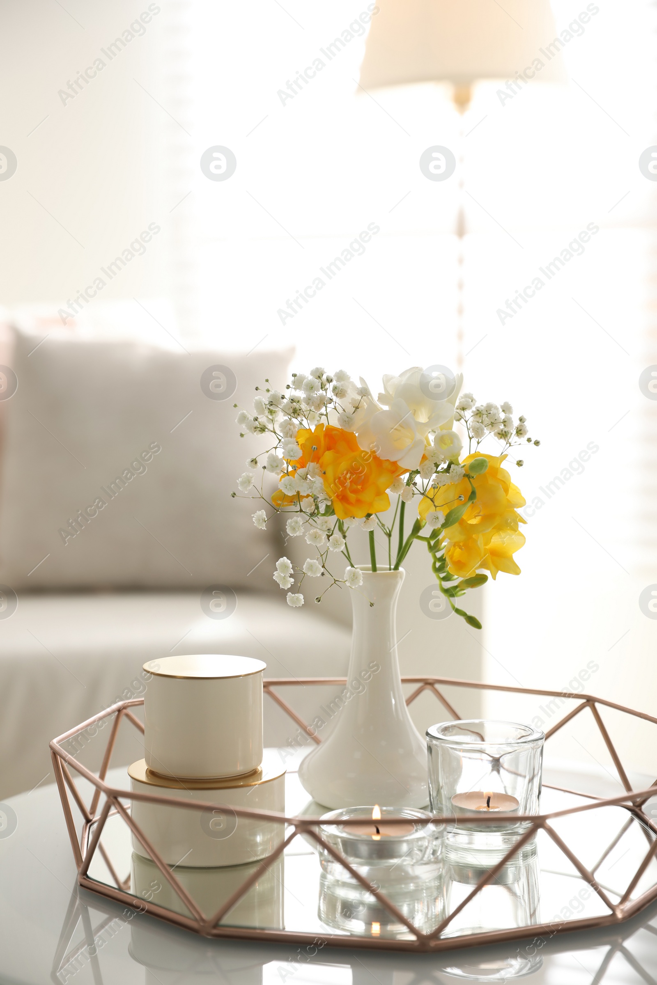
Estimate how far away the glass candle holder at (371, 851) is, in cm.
113.2
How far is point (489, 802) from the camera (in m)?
1.175
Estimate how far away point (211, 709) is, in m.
1.187
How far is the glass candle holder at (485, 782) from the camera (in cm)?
117.7
